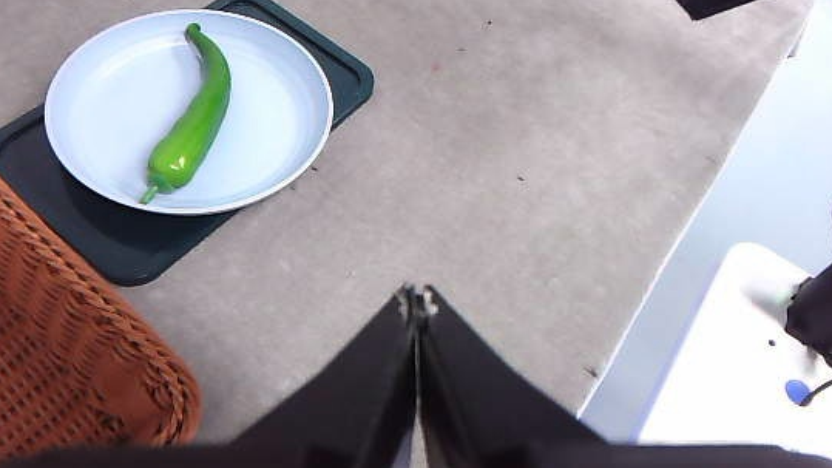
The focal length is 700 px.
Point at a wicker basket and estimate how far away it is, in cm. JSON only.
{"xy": [33, 359], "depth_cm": 40.8}
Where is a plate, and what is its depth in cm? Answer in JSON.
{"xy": [122, 88], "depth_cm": 54.4}
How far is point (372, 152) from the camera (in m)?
0.560
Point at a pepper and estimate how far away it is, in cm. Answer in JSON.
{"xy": [178, 155], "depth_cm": 48.8}
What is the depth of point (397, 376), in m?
0.100
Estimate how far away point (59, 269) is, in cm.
39.3
